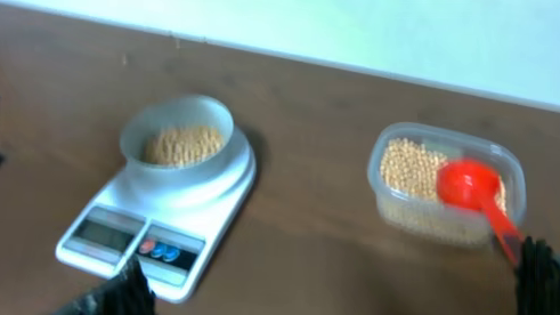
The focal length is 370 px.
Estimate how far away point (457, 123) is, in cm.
55.7
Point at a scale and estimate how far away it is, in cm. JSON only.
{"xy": [152, 221], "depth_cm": 39.0}
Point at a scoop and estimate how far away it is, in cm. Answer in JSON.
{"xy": [469, 182], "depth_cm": 38.7}
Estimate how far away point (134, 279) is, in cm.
9.5
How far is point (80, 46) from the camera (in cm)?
67.9
